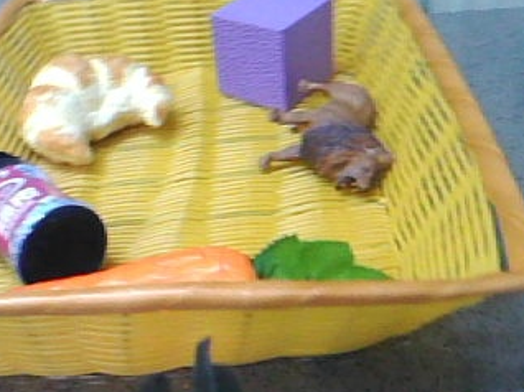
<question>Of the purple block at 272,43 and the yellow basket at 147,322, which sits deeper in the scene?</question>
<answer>The purple block.</answer>
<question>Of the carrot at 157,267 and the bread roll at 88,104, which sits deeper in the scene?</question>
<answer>The bread roll.</answer>
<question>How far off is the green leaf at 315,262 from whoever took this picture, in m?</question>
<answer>0.325 m.</answer>
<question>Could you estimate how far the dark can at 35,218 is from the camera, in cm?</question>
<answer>37.0 cm.</answer>
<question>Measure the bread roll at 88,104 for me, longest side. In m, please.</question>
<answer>0.095 m.</answer>
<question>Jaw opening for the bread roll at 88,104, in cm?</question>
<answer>5.7 cm.</answer>
